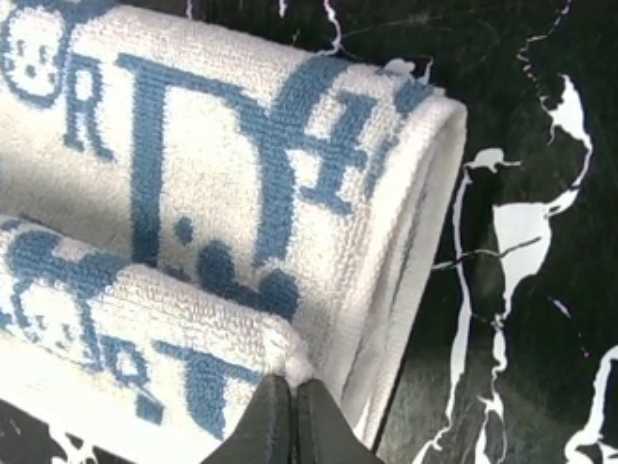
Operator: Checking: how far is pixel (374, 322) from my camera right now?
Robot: approx. 16.1 centimeters
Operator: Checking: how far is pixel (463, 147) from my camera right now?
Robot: approx. 17.7 centimeters
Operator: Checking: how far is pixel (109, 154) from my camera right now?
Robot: approx. 18.4 centimeters
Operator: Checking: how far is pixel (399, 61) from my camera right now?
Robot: approx. 18.2 centimeters
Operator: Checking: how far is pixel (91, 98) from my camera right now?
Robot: approx. 18.3 centimeters
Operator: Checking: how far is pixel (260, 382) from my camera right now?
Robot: approx. 14.5 centimeters
